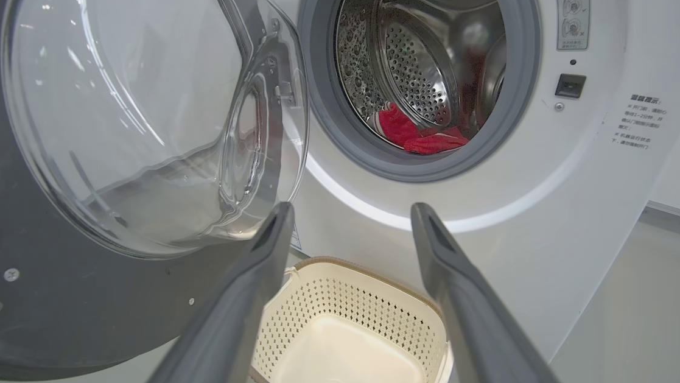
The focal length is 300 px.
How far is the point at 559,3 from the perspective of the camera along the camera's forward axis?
24.4cm

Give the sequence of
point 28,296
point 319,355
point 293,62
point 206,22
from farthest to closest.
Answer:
point 319,355
point 293,62
point 206,22
point 28,296

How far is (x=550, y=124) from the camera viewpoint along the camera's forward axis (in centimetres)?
29.4

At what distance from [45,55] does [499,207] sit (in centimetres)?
41.9

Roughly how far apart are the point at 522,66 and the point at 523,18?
42 millimetres

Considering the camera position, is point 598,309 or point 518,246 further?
point 598,309

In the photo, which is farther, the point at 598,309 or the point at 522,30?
the point at 598,309

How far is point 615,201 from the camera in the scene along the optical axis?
27.9cm

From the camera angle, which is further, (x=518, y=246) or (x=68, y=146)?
(x=518, y=246)

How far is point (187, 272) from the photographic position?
27.7cm

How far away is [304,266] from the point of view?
0.52m

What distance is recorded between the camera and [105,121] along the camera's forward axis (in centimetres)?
17.0

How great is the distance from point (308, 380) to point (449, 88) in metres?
0.65

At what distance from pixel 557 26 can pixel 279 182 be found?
0.29 metres

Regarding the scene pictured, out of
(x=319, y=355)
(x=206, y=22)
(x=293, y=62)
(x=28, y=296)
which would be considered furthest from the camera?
(x=319, y=355)

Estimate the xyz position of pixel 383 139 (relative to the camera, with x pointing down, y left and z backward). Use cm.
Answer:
(-8.7, -7.1, -50.0)

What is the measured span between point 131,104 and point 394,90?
0.67 metres

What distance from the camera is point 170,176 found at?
20.8 cm

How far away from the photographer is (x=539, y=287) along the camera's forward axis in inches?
14.71

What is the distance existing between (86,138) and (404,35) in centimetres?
67.5

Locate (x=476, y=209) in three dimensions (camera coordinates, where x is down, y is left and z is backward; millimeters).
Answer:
(22, -174, -389)

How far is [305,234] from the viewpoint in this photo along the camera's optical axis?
643mm

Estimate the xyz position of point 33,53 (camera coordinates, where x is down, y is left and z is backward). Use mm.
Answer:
(-68, 151, -138)
